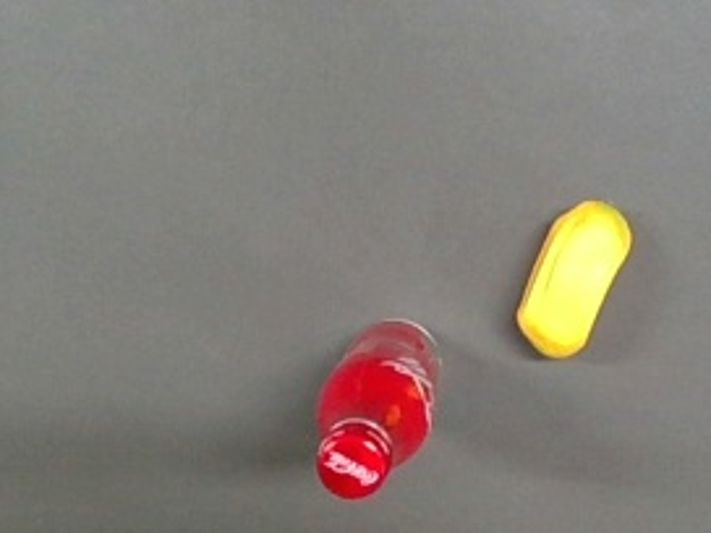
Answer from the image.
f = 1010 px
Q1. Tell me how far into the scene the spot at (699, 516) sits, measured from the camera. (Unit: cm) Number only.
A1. 55.1

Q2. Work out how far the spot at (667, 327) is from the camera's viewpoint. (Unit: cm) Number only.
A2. 54.2

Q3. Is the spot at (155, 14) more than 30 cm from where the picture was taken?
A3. Yes.

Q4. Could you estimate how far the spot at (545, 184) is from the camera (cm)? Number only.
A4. 54.1

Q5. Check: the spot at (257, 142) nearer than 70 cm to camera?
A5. Yes.

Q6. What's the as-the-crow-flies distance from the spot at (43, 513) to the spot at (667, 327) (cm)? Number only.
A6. 37.4

